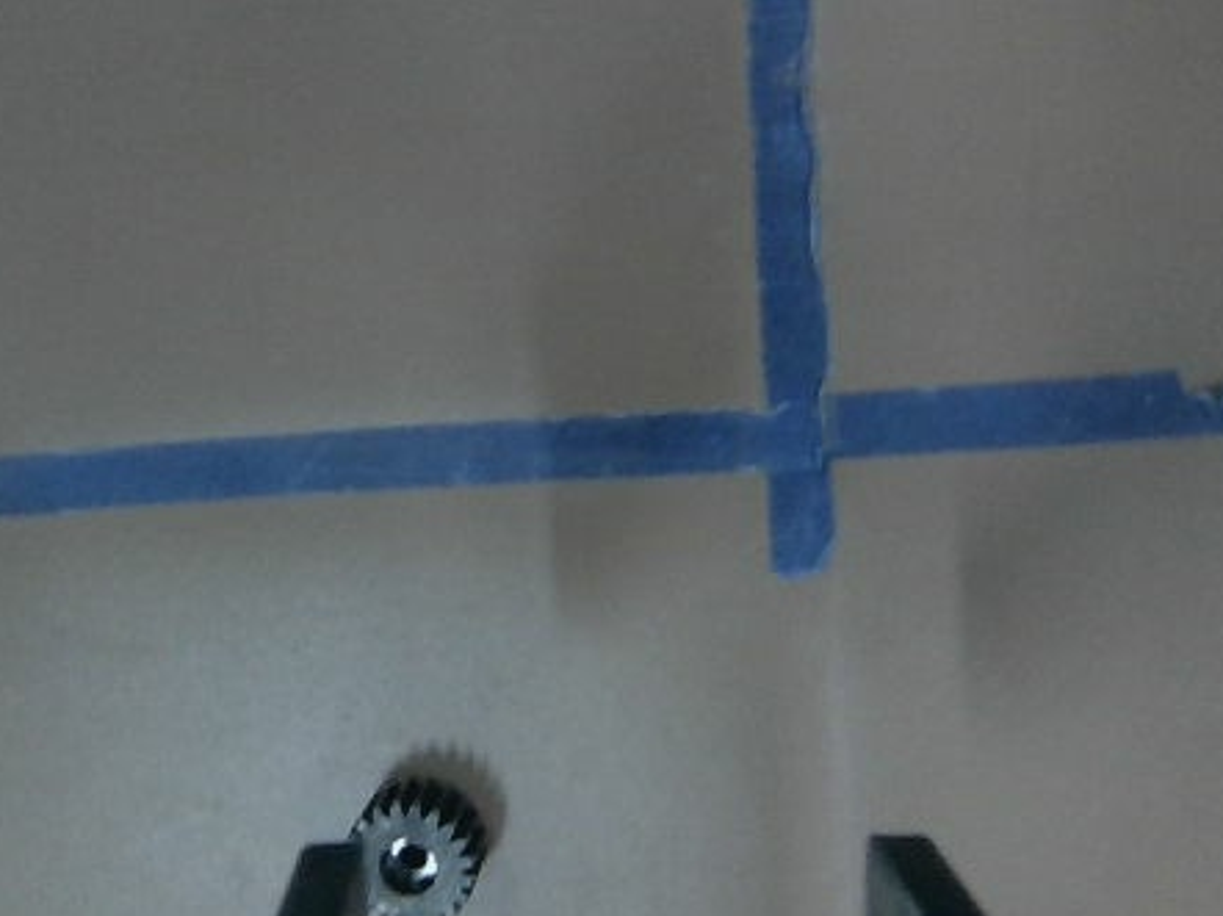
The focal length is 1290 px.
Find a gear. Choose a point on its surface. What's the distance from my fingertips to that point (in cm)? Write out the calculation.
Where the fingertips would meet: at (612, 903), depth ≈ 16.0 cm
Gear: at (421, 834), depth ≈ 21.0 cm
Ahead = object depth − fingertip depth = 21.0 − 16.0 = 5.0 cm
Right of the fingertips ≈ -2.7 cm
Down from the fingertips ≈ 0.7 cm
Distance = √(ahead² + right² + down²) = √(5.0² + (-2.7)² + 0.7²) = 5.7 cm
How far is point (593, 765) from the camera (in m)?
0.209
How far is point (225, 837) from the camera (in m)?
0.220
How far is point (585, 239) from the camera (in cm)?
19.7
